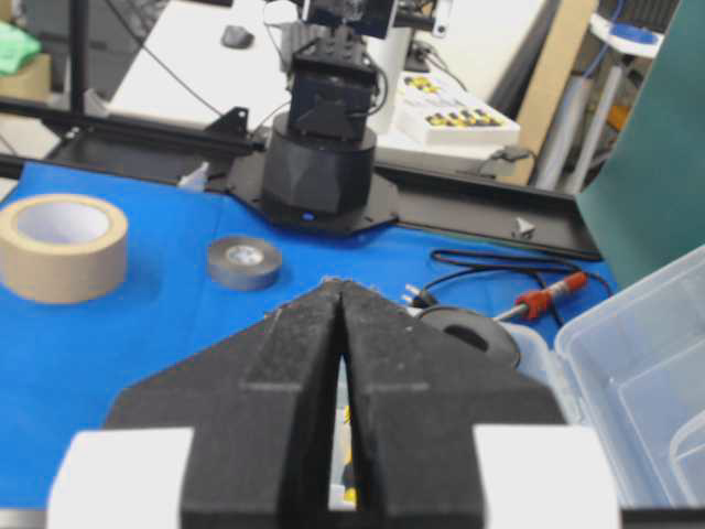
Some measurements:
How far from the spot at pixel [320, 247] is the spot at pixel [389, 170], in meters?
Around 0.21 meters, point to point.
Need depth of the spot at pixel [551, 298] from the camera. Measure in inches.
About 27 inches.
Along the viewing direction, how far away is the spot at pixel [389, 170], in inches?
It's 36 inches away.
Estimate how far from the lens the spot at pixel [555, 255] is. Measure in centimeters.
Approximately 79 centimeters.
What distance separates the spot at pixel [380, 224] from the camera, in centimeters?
It's about 79 centimeters away.
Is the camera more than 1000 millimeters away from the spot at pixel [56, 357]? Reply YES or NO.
NO
